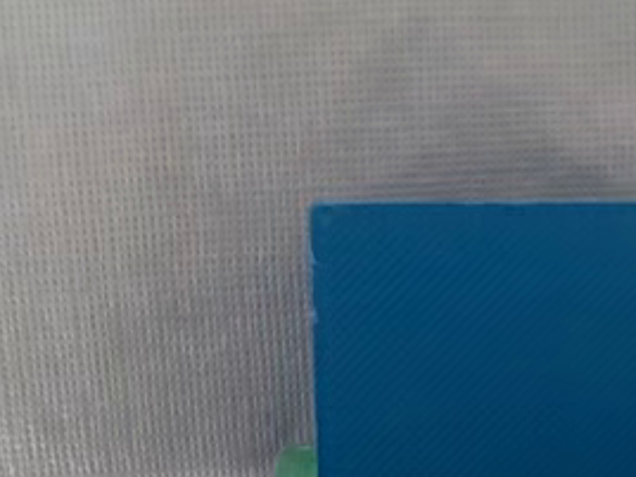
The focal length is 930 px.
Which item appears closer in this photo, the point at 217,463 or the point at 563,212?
the point at 563,212

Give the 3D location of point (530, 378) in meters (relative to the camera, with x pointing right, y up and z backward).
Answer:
(0.017, -0.011, -0.074)

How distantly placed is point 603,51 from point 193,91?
4.8cm

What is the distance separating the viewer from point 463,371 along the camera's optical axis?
75mm

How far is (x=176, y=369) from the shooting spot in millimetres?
114

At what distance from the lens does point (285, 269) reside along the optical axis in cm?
11.2

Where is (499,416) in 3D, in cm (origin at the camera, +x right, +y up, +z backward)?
(1.5, -1.5, -7.5)

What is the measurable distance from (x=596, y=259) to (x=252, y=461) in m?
0.06

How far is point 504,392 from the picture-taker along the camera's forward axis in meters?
0.07

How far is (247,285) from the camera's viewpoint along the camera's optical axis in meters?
0.11

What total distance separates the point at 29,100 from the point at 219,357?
0.04 meters

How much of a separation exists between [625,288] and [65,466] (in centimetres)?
7.3

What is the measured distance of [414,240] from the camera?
0.07 m

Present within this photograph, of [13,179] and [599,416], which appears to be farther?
[13,179]

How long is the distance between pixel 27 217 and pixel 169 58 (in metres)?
0.03

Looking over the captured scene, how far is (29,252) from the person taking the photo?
113 millimetres

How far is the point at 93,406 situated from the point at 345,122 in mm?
45

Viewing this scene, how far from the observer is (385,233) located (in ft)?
0.25

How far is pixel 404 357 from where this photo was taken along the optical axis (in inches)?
2.96

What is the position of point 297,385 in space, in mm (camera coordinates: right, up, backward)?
(-2, -18, -113)
